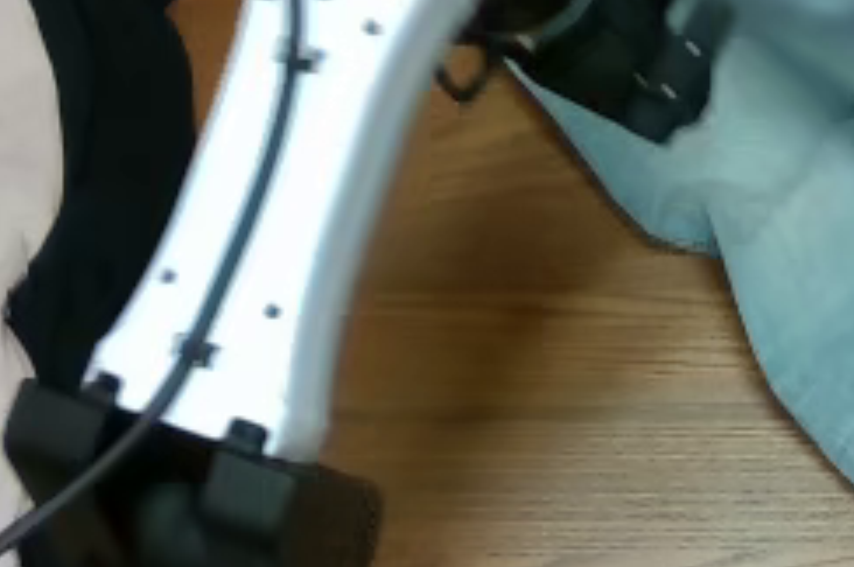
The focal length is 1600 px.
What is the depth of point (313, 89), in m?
0.486
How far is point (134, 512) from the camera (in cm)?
53.2
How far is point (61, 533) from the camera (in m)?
0.525
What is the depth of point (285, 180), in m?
0.484
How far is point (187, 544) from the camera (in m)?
0.529
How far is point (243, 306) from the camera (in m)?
0.480
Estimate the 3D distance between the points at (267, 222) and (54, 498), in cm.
11.2
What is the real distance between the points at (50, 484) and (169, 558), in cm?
5.6
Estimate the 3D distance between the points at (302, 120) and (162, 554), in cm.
15.7
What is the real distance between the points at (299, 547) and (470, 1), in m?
0.186
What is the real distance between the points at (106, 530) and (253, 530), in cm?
6.9
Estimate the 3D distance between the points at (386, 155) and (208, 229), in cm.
6.4
